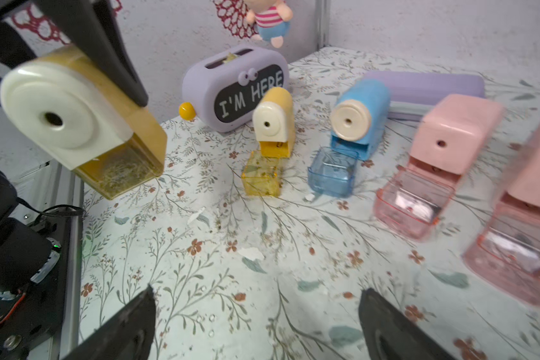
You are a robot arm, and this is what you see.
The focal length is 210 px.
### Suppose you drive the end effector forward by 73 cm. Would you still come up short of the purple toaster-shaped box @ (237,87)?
No

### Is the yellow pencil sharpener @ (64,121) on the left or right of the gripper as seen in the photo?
Left

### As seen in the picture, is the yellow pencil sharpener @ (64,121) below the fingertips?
No

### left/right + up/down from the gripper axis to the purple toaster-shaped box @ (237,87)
4.2 cm left, 5.9 cm up

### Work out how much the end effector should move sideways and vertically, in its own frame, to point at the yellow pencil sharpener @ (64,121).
10.7 cm left, 6.4 cm up

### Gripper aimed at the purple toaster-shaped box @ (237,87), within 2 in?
No

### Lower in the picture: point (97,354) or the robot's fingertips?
Point (97,354)

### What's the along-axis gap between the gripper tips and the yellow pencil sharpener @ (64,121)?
Roughly 5.4 cm

